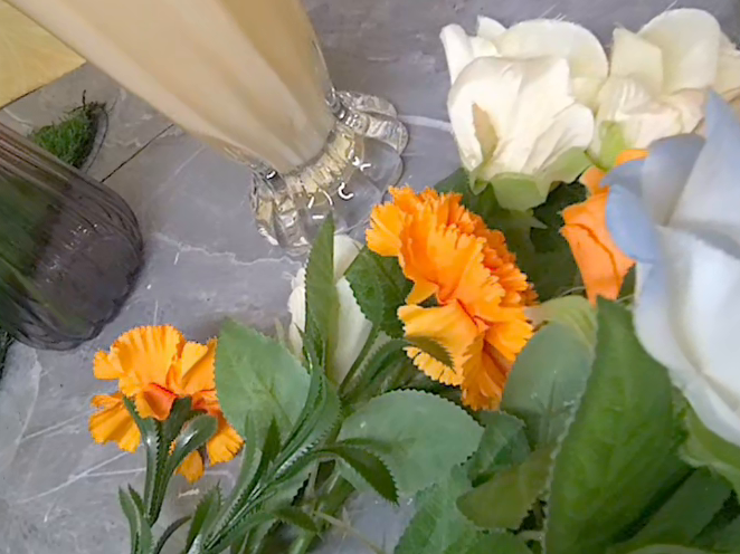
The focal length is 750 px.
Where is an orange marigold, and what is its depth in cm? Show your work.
Pixel: (465, 315)
Opposite edges: (400, 316), (519, 268)
Apparent span = √((519 − 400)² + (316 − 268)²) = 128 px
Physical span ≈ 4.1 cm
Distance from the camera = focal length × physical span / apparent span = 750 × 4.1 / 128 = 24.0 cm
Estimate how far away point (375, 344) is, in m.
0.272
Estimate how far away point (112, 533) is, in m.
0.361
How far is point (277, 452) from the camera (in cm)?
27.8
